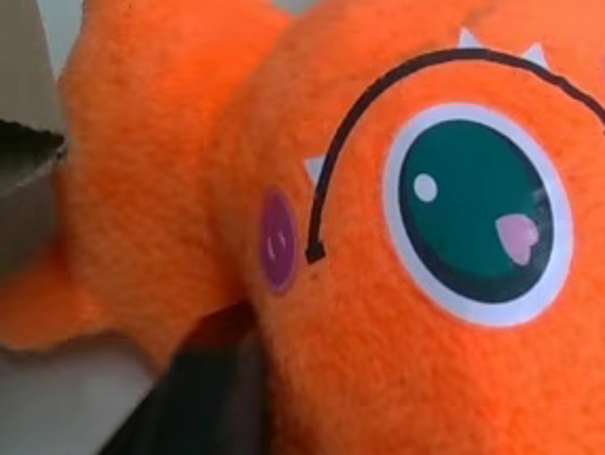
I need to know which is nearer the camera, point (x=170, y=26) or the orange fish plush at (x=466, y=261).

orange fish plush at (x=466, y=261)

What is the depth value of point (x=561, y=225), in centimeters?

7.4

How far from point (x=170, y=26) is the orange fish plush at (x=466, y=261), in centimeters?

6.2

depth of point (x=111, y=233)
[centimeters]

11.2

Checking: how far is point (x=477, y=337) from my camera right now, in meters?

0.071

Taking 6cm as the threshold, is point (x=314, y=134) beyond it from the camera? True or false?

true

